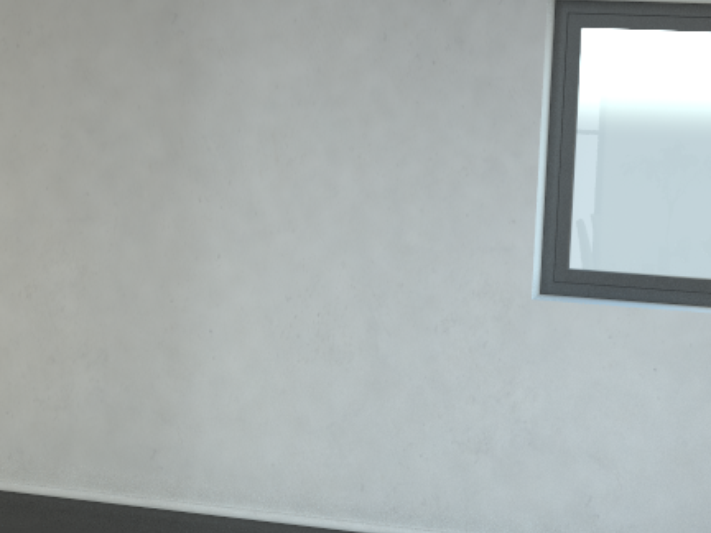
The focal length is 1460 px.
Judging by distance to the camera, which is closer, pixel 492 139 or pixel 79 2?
pixel 492 139

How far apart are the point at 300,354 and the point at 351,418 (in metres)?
0.30

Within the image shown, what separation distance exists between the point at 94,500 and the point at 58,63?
5.56ft

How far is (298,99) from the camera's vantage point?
5425mm

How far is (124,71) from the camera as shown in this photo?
5.60m

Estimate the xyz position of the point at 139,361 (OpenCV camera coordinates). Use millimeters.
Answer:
(-827, 358, 5679)

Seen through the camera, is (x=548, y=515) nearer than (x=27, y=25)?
Yes

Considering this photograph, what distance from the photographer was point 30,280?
5773 mm

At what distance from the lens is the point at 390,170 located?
5.35 meters

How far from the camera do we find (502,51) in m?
5.21

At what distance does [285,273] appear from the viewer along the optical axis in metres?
5.49

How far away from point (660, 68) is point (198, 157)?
176 centimetres

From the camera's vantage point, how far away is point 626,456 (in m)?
5.20

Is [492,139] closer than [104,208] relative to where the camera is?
Yes

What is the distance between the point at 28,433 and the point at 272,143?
1509 mm

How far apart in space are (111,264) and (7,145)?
0.63m

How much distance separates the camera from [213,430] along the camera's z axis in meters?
5.62

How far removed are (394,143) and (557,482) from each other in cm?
136

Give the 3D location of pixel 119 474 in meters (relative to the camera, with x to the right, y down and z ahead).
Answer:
(-0.90, 0.79, 5.73)

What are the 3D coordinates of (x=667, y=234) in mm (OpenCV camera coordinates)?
(1143, -118, 5311)

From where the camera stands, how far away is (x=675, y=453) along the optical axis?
16.9ft
